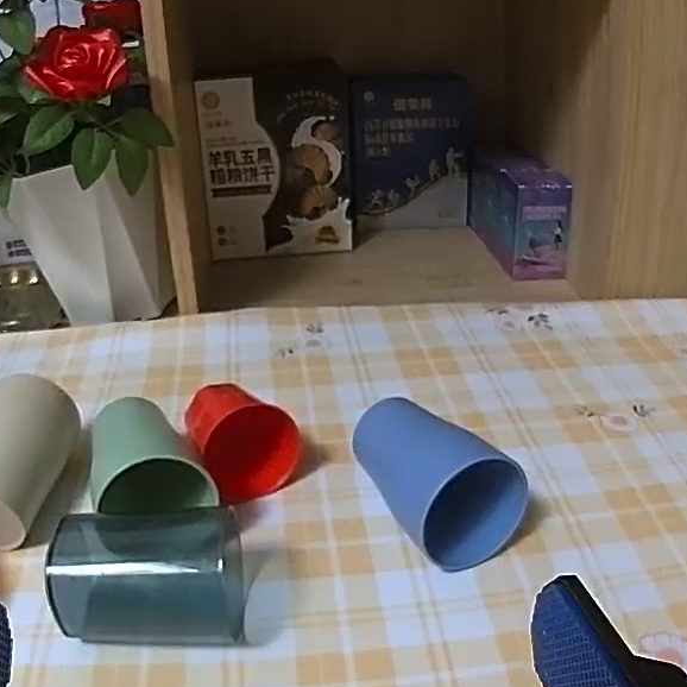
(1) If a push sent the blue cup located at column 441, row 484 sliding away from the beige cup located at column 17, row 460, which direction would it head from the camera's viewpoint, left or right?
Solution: Right.
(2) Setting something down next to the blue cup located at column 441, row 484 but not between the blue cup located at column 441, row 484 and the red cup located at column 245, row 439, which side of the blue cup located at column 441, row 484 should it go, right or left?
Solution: Right.
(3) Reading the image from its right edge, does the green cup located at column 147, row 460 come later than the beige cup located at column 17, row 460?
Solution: No.
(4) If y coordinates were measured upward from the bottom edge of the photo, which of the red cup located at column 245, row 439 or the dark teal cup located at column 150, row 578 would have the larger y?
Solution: The red cup.
